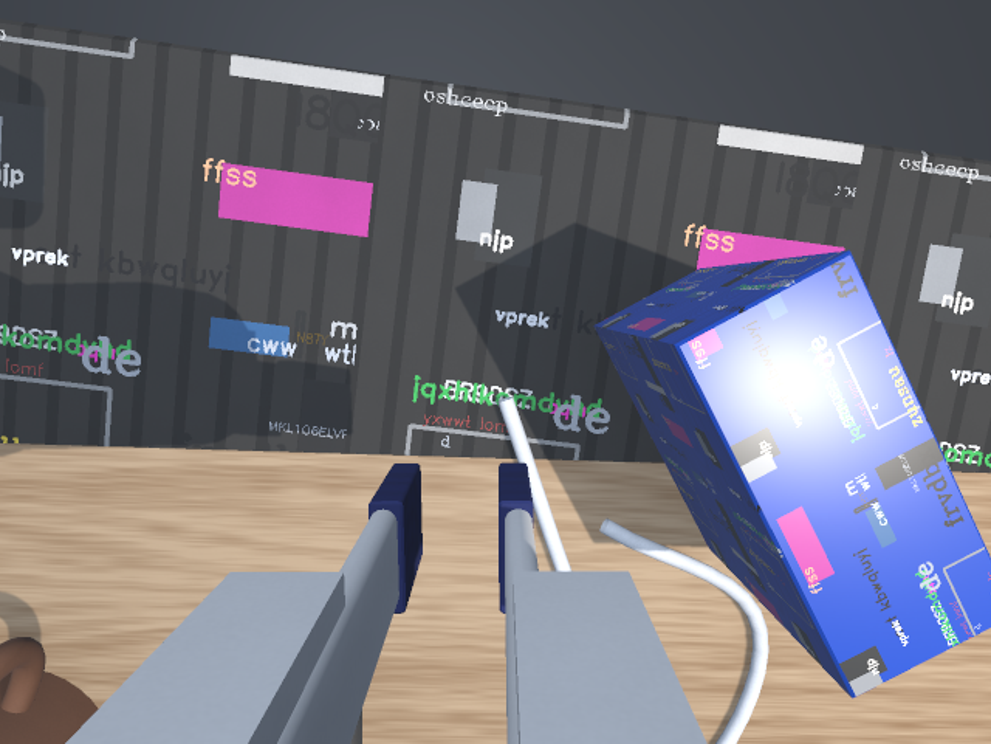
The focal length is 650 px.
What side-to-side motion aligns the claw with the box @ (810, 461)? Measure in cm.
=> Right by 8.3 centimeters
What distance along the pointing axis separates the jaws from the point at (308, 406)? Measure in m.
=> 0.097 meters
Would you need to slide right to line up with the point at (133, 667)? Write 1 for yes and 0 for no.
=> 0
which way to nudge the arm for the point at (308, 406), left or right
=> Left
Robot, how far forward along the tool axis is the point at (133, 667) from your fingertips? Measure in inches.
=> 3.6 inches
